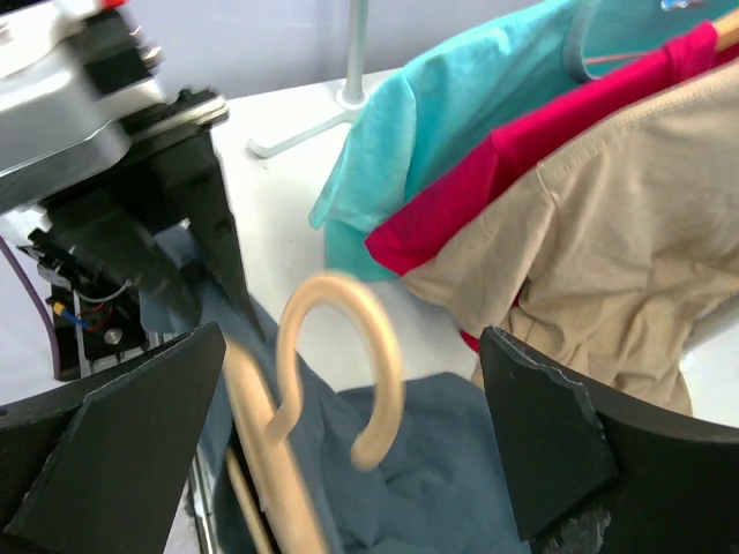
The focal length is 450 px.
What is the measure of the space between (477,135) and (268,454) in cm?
30.9

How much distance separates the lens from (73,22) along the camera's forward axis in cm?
10.4

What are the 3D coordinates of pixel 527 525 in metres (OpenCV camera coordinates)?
(0.038, 0.059, 0.109)

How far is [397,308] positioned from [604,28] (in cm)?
36.5

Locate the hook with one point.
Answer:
(388,367)

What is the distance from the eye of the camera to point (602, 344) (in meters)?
0.509

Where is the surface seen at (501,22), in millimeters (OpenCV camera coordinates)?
(89, -176, 301)

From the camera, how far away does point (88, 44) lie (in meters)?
0.105

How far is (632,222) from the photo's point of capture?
0.373m

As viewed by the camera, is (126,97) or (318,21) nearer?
(126,97)

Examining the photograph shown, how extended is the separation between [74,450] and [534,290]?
0.449 m

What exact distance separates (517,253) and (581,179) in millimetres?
79

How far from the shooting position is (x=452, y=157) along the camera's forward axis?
1.292 feet

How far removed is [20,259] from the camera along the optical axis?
0.582 m

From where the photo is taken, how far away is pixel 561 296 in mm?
487

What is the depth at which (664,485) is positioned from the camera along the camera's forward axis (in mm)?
61

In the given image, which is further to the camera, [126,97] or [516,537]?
[516,537]

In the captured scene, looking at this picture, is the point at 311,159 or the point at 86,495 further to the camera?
the point at 311,159
